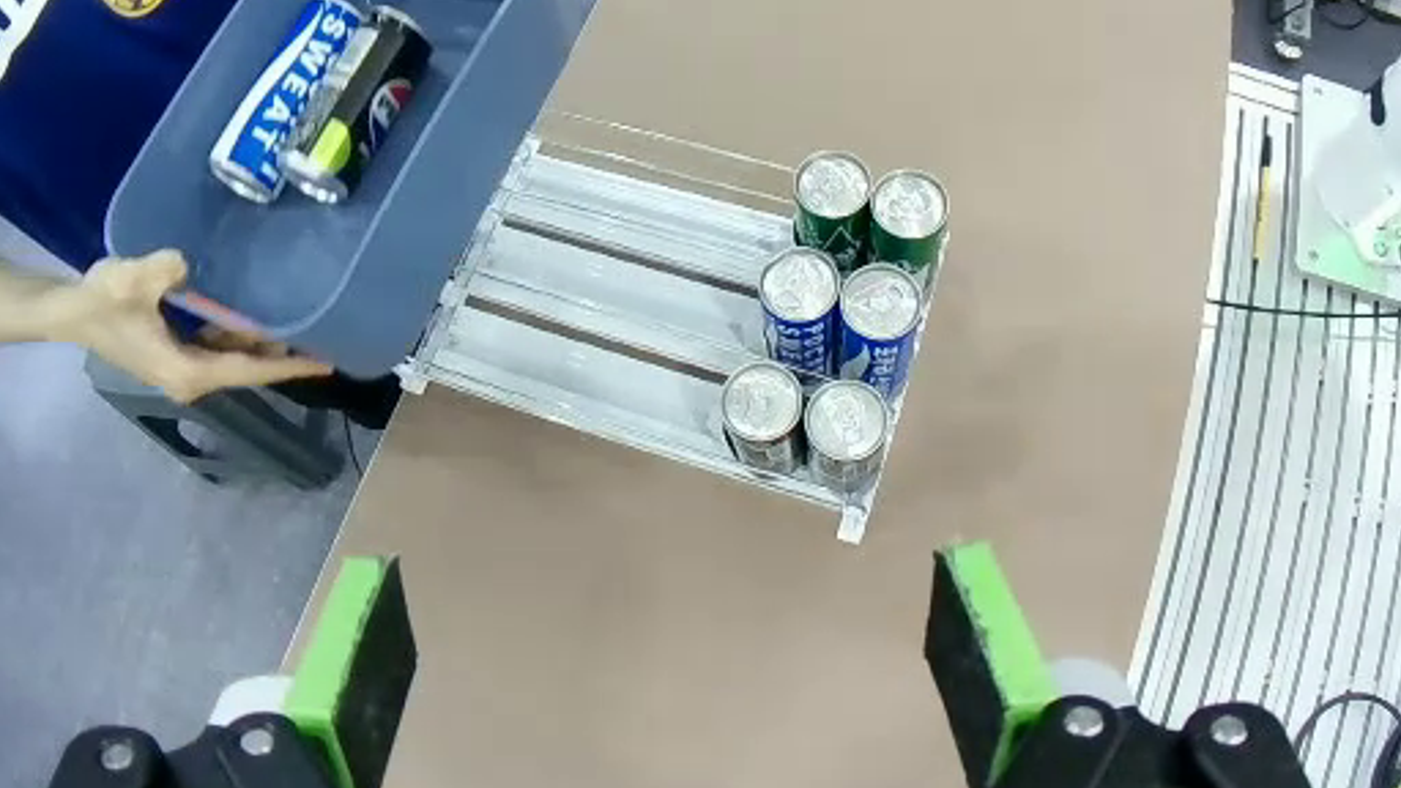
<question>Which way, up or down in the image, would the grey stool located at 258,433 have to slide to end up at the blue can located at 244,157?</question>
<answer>up</answer>
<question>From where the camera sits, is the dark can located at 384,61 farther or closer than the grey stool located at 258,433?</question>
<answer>closer</answer>
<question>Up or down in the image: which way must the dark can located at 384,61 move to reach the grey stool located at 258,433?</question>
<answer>down</answer>
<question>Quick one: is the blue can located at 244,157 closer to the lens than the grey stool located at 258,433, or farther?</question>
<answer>closer</answer>
